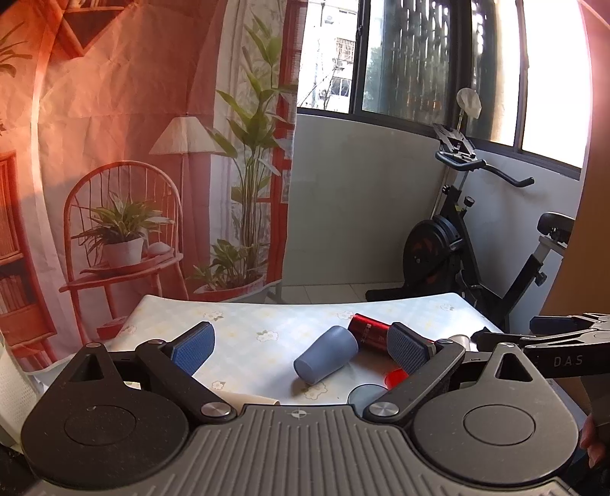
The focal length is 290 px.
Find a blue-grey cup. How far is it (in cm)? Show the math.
Pixel: (335, 347)
Edge pixels: (299, 377), (352, 334)
Apparent span = √((352 − 299)² + (377 − 334)²) = 68 px
Real span ≈ 11.7 cm
Distance from the camera = focal length × real span / apparent span = 290 × 11.7 / 68 = 49.9 cm
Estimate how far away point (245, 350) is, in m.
0.516
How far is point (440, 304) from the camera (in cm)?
73.7
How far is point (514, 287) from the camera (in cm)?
90.5
